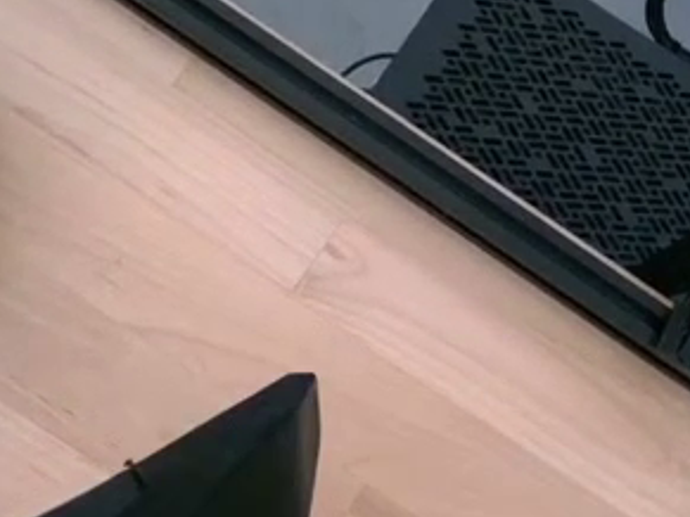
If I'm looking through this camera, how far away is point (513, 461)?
32.6 cm
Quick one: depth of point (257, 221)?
34.3 cm
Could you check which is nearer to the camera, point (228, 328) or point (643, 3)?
point (228, 328)
